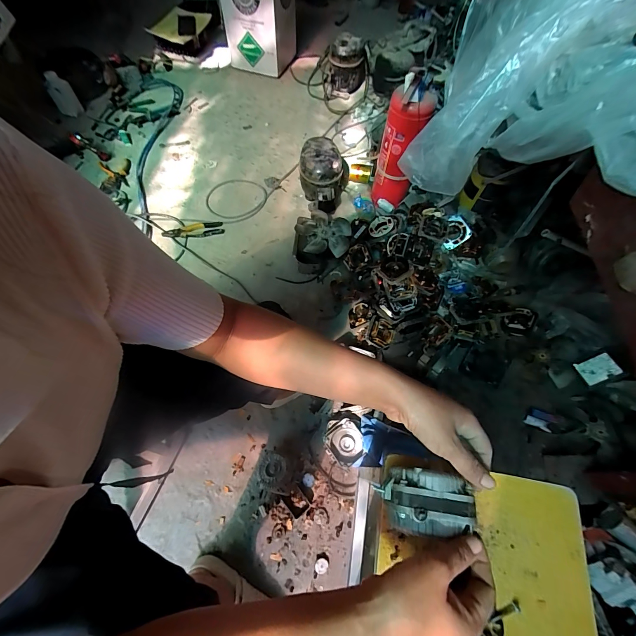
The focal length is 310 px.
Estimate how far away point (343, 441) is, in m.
0.728
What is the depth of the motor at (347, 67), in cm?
140.4
